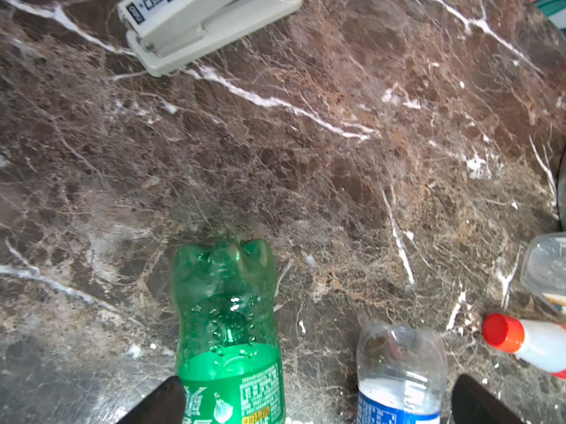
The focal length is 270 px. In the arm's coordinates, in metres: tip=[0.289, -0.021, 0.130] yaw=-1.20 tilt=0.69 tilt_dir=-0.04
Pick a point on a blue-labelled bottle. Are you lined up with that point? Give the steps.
Blue-labelled bottle: at (397, 411)
Spot straight below the gripper: (275, 345)
Offset right in the image ~ 0.078 m
Offset up in the image ~ -0.042 m
Image right, in the arm's axes = (cos(yaw), sin(yaw)) = (cos(-1.20), sin(-1.20)) = (0.362, -0.932)
Image up, in the arm's axes = (-sin(yaw), cos(yaw)) = (0.932, 0.362)
Move = offset right * image right + offset up * image up = 0.078 * (0.362, -0.932) + (-0.042) * (0.932, 0.362) = (-0.011, -0.088) m
Target = tip + move = (0.289, -0.021) + (-0.011, -0.088) = (0.278, -0.109) m
Length of the move = sqrt((-0.011)**2 + (-0.088)**2) = 0.089 m
Lined up (within 0.02 m)? 0.089 >= 0.02, so no
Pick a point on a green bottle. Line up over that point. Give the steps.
Green bottle: at (229, 357)
Spot straight below the gripper: (275, 345)
Offset right in the image ~ -0.025 m
Offset up in the image ~ -0.002 m
Image right, in the arm's axes = (cos(yaw), sin(yaw)) = (cos(-1.20), sin(-1.20)) = (0.362, -0.932)
Image up, in the arm's axes = (-sin(yaw), cos(yaw)) = (0.932, 0.362)
Move = offset right * image right + offset up * image up = -0.025 * (0.362, -0.932) + (-0.002) * (0.932, 0.362) = (-0.011, 0.023) m
Target = tip + move = (0.289, -0.021) + (-0.011, 0.023) = (0.278, 0.002) m
Length of the move = sqrt((-0.011)**2 + 0.023**2) = 0.025 m
Lined up before moving (within 0.02 m)? 0.025 >= 0.02, so no
